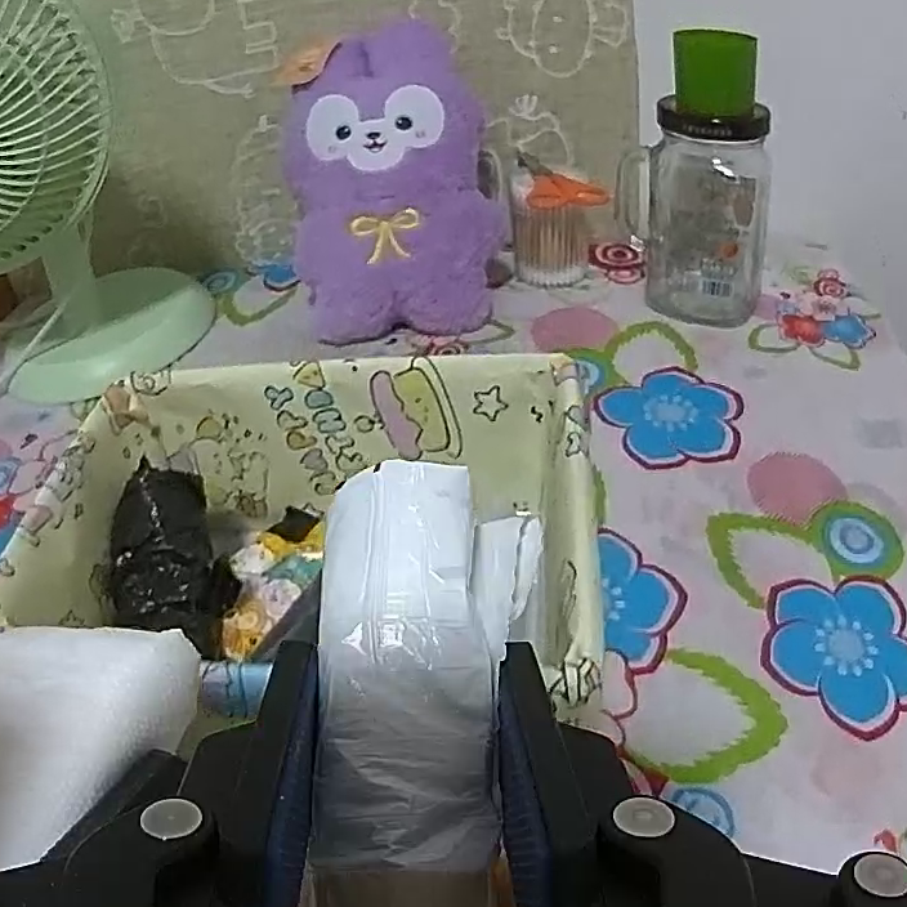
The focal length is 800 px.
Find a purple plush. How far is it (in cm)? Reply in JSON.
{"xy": [397, 237], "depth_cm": 47.9}
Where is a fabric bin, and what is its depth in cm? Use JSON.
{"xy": [276, 436], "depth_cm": 33.2}
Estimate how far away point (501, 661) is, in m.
0.111
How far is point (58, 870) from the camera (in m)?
0.072
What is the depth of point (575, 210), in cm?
51.6
